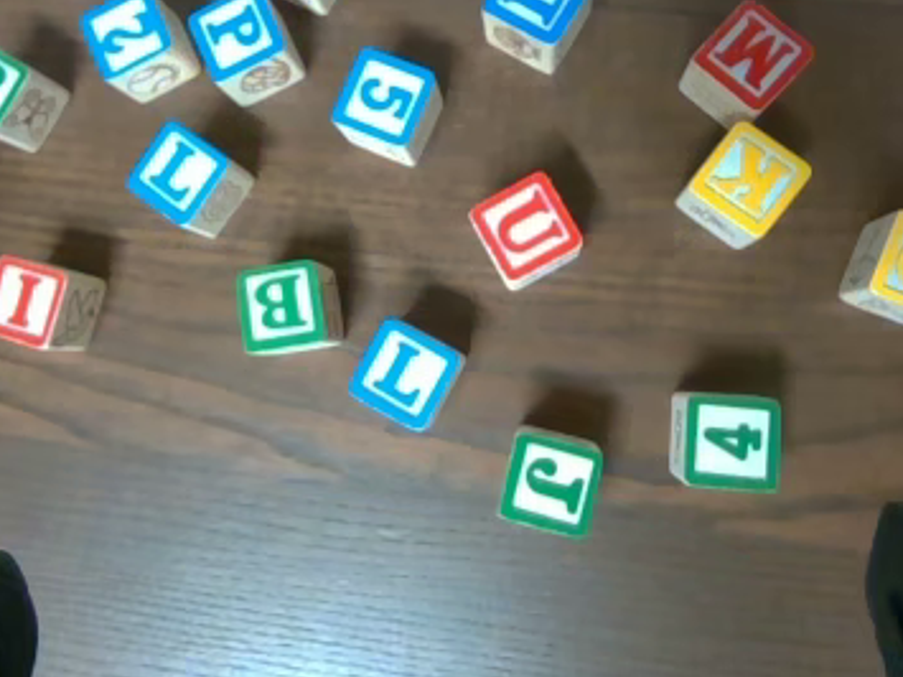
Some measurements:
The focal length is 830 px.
[request] Does moving the yellow-faced cube located at [749, 181] to the image centre require increasing its x-coordinate?
[reply] no
[request] When the yellow-faced cube located at [749, 181] is pulled away from the red-faced cube located at [522, 222], which side of the yellow-faced cube located at [749, 181] goes last, right or left?
[reply] left
